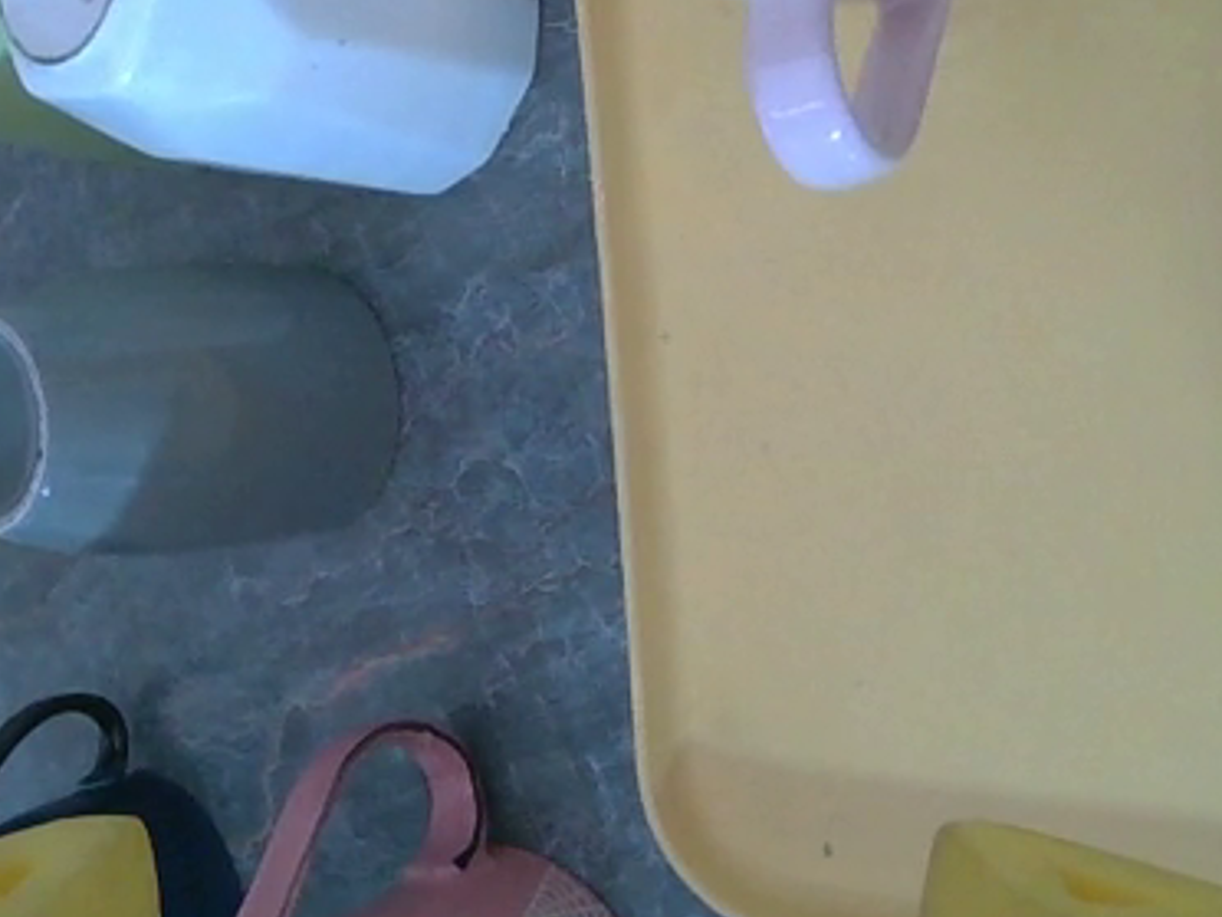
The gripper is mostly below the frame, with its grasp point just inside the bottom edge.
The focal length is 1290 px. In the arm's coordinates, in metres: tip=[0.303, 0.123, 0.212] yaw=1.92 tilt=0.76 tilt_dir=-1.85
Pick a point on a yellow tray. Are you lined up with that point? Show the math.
Yellow tray: pixel (1039, 520)
Spot straight below the gripper: (1151, 547)
Gap right in the image ≈ -0.021 m
Gap up in the image ≈ 0.003 m
Image right, in the arm's axes = (cos(yaw), sin(yaw)) = (cos(1.92), sin(1.92)) = (-0.342, 0.940)
Image up, in the arm's axes = (-sin(yaw), cos(yaw)) = (-0.940, -0.342)
Move = gap right · image right + gap up · image up = -0.021 · (-0.342, 0.940) + 0.003 · (-0.940, -0.342) = (0.004, -0.021) m
Target = tip + move = (0.303, 0.123) + (0.004, -0.021) = (0.307, 0.102) m
Length of the move = √(0.004² + (-0.021)²) = 0.021 m
Lined up (within 0.02 m)? 0.021 ≥ 0.02, so no
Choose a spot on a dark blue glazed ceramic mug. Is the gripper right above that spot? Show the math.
Dark blue glazed ceramic mug: pixel (192, 866)
Spot straight below the gripper: (1151, 547)
Gap right in the image ≈ -0.278 m
Gap up in the image ≈ -0.126 m
Image right, in the arm's axes = (cos(yaw), sin(yaw)) = (cos(1.92), sin(1.92)) = (-0.342, 0.940)
Image up, in the arm's axes = (-sin(yaw), cos(yaw)) = (-0.940, -0.342)
Move = gap right · image right + gap up · image up = -0.278 · (-0.342, 0.940) + (-0.126) · (-0.940, -0.342) = (0.214, -0.218) m
Target = tip + move = (0.303, 0.123) + (0.214, -0.218) = (0.517, -0.095) m
Length of the move = √(0.214² + (-0.218)²) = 0.305 m
Lined up (within 0.02 m)? 0.305 ≥ 0.02, so no
